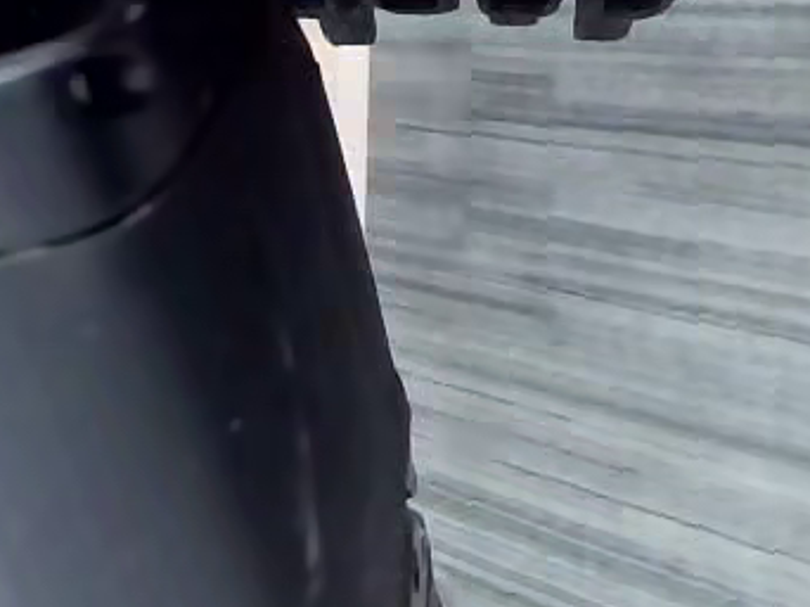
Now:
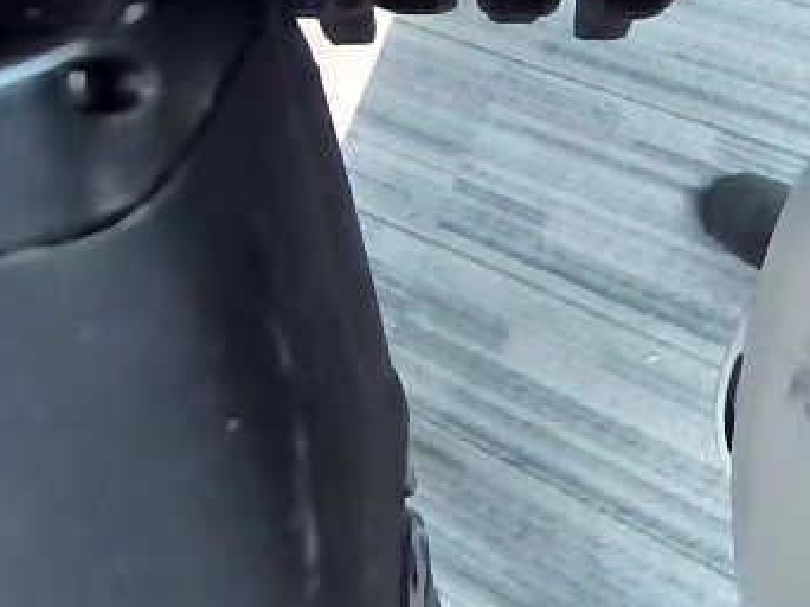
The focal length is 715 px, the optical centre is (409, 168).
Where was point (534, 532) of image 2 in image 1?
[617, 366]
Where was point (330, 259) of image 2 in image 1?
on the gripper
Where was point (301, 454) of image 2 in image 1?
on the gripper
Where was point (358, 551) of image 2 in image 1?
on the gripper
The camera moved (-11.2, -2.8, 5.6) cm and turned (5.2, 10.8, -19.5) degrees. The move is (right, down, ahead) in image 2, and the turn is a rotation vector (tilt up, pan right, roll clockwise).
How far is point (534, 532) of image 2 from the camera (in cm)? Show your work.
Match in image 1: (617, 366)
Lens distortion: small
Corrected for the turn = (617, 366) rotated by (-5.2, -10.8, 19.5) degrees = (395, 467)
Parallax in x = 395 - 534 = -139 px
Pixels from centre = 395 - 409 = -14 px
Depth = (focal length * move right - pixels from centre * move ahead) / parallax = (715 * (-11.2) - (-14) * 5.6) / (-139) = (-8008 - (-78.4)) / (-139) = -7929.6 / (-139) = 57.0 cm
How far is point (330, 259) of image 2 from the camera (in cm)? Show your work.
Match in image 1: it moves with the camera, so can't triangulate
Estimated depth: about 6.8 cm
